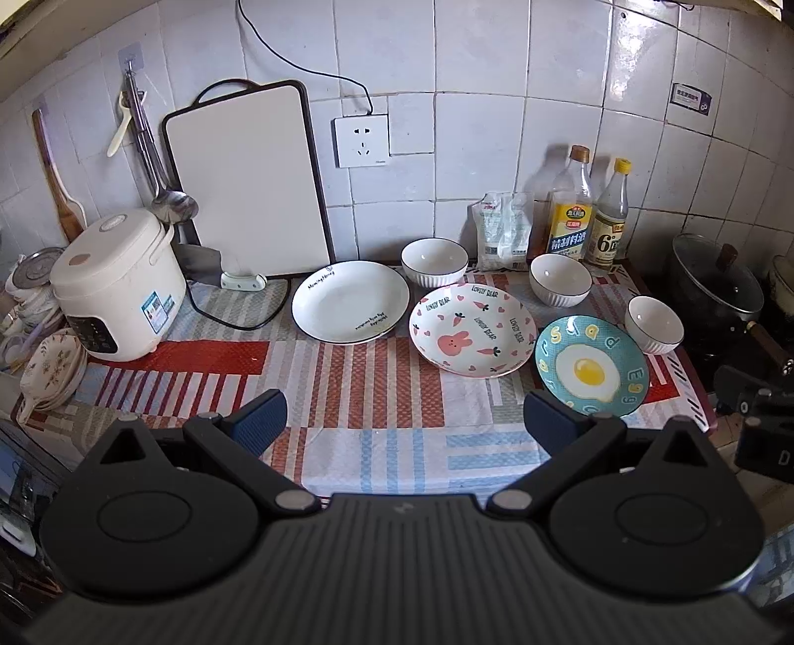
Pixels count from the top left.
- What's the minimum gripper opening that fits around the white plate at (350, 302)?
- 7.9 inches.
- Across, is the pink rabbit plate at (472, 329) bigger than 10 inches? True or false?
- False.
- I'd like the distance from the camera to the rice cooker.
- 18.1 inches.
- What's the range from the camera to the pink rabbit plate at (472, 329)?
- 23.4 inches.
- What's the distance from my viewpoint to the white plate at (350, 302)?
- 25.7 inches.
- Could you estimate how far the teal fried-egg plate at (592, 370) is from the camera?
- 20.3 inches.
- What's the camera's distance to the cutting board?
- 22.8 inches.
